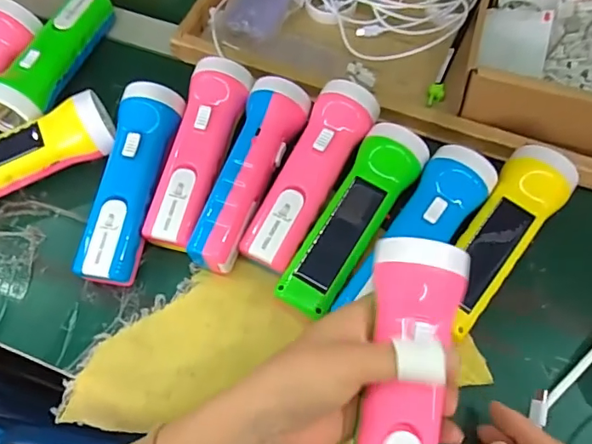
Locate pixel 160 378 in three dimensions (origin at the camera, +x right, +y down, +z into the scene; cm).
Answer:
(-9.6, 11.1, 35.1)

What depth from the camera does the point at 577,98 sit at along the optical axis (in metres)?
0.42

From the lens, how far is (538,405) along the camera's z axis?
31.0 cm

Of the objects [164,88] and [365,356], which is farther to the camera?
[164,88]

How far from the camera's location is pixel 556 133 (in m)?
0.44

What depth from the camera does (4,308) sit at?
382mm

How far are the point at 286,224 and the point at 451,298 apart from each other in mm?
136

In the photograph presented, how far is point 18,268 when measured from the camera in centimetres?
39.3

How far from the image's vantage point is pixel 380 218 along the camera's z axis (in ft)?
1.22

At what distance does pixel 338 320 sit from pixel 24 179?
0.29m

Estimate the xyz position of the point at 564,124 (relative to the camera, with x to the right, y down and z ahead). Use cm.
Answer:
(23.7, -8.6, 43.6)

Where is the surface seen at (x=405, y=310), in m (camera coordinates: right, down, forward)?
(0.063, 0.050, 0.283)

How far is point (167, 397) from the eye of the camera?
0.35m

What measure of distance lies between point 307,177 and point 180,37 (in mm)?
204

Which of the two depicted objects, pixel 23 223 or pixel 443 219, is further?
pixel 23 223

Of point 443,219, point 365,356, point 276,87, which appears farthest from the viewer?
point 276,87

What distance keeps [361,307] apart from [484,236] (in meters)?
0.13

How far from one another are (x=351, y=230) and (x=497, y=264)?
4.19 inches

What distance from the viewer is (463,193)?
371 millimetres

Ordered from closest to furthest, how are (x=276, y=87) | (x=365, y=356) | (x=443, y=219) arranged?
(x=365, y=356)
(x=443, y=219)
(x=276, y=87)

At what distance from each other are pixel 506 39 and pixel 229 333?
34.8 cm

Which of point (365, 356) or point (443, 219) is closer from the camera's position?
point (365, 356)

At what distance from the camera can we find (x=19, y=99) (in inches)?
16.24
